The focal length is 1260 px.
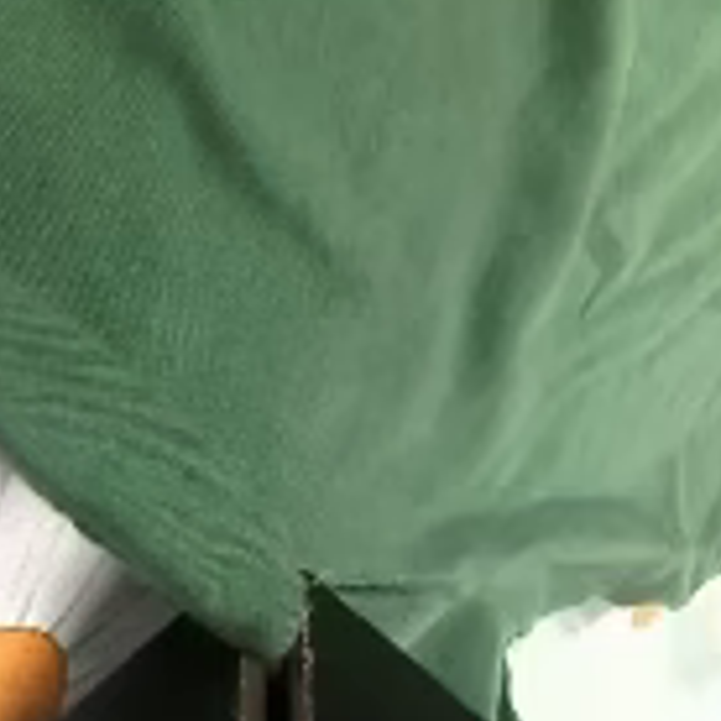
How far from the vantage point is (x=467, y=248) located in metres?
0.248

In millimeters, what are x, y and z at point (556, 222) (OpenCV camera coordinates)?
(40, -28, 261)

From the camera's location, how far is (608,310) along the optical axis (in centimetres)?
31.4

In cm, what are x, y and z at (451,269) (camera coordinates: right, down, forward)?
(1.8, -1.8, 24.6)

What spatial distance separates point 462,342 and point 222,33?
0.337 feet

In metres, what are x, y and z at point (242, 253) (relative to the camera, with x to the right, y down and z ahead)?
(-0.019, -0.017, 0.198)

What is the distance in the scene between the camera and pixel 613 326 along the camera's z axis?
1.048 ft

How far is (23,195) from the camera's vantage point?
0.160 metres

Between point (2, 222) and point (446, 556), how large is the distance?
0.161m

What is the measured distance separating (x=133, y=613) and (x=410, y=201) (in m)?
0.088

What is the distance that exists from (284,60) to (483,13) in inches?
1.94

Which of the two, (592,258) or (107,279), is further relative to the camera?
(592,258)

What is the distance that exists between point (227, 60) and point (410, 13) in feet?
0.142

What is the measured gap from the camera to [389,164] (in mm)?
219

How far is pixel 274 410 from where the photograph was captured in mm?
221

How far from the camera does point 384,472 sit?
25.8 centimetres

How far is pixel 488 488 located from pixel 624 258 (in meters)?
0.063

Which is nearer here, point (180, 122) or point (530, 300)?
point (180, 122)

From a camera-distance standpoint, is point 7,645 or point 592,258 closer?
point 7,645

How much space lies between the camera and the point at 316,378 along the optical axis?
226 millimetres

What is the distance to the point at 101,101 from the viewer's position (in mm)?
163
